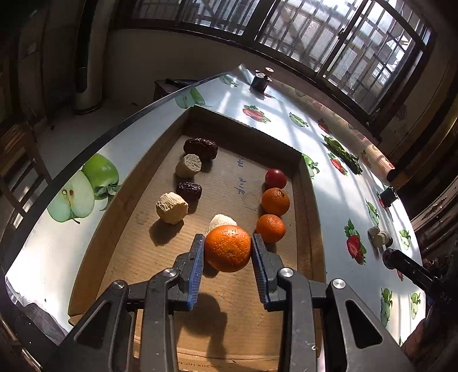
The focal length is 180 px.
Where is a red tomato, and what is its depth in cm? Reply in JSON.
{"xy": [275, 178], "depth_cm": 22.7}
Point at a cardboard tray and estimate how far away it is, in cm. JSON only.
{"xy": [311, 229], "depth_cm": 19.8}
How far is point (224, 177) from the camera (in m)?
0.22
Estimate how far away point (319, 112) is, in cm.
59.8
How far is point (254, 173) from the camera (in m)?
0.25
